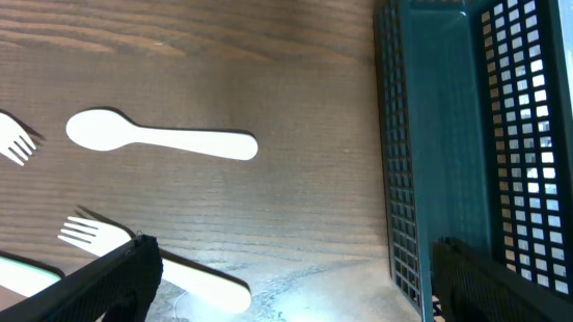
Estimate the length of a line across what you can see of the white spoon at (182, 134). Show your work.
True size ≈ 15.9 cm
Edges: (66, 128), (255, 139)
Apparent size = √((255 - 66)² + (139 - 128)²) = 189 px
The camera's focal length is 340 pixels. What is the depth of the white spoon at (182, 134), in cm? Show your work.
Depth = focal length · true size / apparent size = 340 · 15.9 / 189 = 28.6 cm
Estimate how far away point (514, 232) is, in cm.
29.0
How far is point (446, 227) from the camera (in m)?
0.314
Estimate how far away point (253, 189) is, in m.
0.298
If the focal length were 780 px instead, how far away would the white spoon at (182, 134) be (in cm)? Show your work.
Depth = focal length · true size / apparent size = 780 · 15.9 / 189 = 65.6 cm
